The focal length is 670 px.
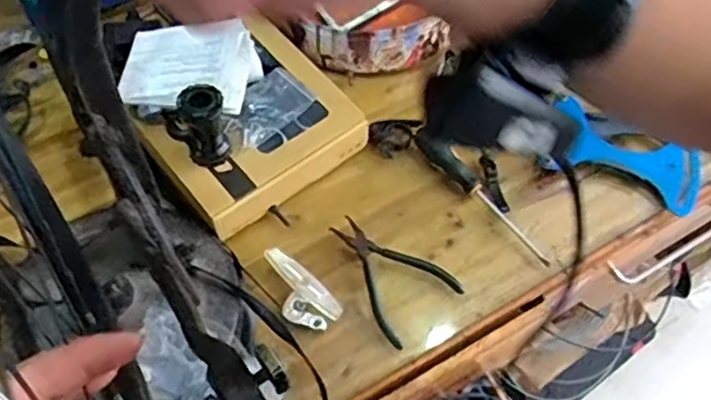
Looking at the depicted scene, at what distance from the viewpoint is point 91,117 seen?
45.1cm

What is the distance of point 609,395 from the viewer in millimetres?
1613

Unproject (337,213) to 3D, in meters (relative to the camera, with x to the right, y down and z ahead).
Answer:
(-0.021, 0.016, 0.796)

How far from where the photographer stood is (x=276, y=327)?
70.1cm

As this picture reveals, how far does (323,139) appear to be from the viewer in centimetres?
80.3

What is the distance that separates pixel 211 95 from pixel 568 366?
0.752 m

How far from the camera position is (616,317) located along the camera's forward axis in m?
1.161

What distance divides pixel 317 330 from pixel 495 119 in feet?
1.627

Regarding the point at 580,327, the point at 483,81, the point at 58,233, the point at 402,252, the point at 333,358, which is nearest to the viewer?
the point at 483,81

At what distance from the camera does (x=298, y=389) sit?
682mm

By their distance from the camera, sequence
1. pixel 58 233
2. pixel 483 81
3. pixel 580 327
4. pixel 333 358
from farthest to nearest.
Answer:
pixel 580 327
pixel 333 358
pixel 58 233
pixel 483 81

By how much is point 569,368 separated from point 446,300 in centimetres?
47.9

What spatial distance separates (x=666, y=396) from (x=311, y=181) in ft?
4.036

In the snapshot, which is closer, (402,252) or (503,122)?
(503,122)

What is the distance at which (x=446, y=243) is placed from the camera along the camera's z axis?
0.790m

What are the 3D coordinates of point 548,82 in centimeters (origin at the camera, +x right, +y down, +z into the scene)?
(7.8, -4.8, 27.1)

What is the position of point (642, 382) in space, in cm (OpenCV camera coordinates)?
(69.9, 44.4, 163.2)

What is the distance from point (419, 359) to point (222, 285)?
0.732ft

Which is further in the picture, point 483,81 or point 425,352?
point 425,352

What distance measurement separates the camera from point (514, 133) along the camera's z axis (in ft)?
0.871

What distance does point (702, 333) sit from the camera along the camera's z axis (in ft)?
5.377

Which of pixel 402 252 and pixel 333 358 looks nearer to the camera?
pixel 333 358

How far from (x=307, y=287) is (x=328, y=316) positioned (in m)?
0.041
